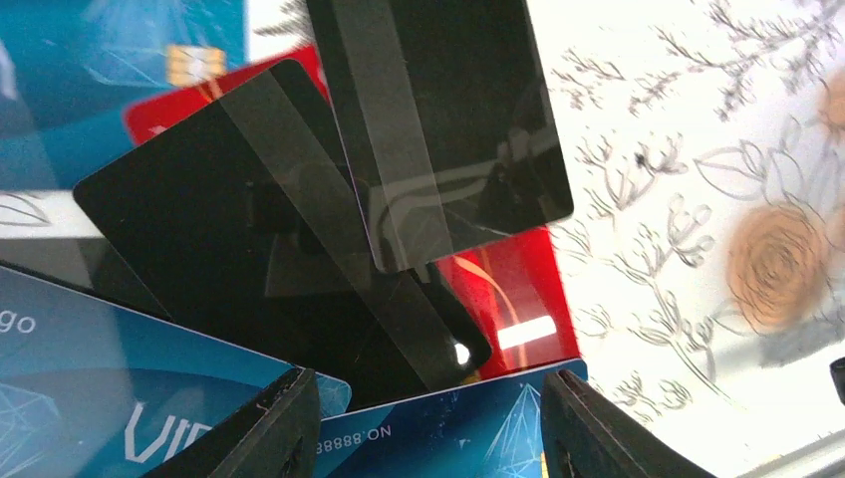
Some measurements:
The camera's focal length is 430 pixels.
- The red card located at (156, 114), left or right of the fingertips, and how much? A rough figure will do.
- 6 centimetres to the left
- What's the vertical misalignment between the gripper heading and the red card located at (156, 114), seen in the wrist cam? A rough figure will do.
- 6 centimetres up
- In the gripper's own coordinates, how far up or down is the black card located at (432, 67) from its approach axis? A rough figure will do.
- 6 centimetres up
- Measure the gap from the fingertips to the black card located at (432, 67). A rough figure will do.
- 8 centimetres
